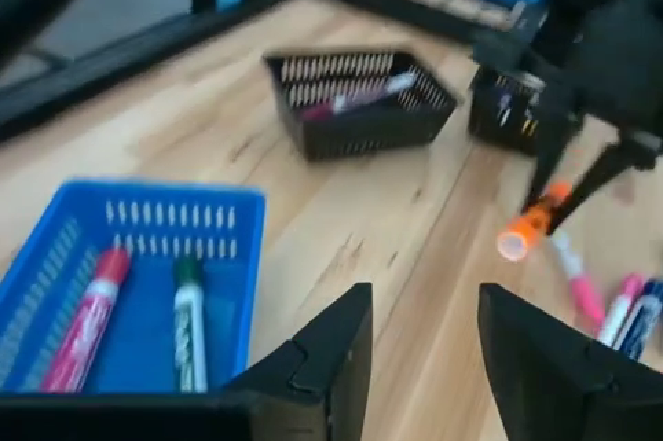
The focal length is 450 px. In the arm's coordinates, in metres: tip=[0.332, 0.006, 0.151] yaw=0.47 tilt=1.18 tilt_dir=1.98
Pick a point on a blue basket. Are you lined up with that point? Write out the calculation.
Blue basket: at (149, 320)
Going straight down, the gripper lands: below the image
Error right in the image ≈ -0.131 m
Error up in the image ≈ 0.087 m
Image right, in the arm's axes = (cos(yaw), sin(yaw)) = (cos(0.47), sin(0.47)) = (0.892, 0.453)
Image up, in the arm's axes = (-sin(yaw), cos(yaw)) = (-0.453, 0.892)
Move = error right × image right + error up × image up = -0.131 × (0.892, 0.453) + 0.087 × (-0.453, 0.892) = (-0.156, 0.018) m
New position = tip + move = (0.332, 0.006) + (-0.156, 0.018) = (0.176, 0.024) m
Length of the move = √((-0.156)² + 0.018²) = 0.157 m
Lined up (within 0.02 m)? 0.157 ≥ 0.02, so no
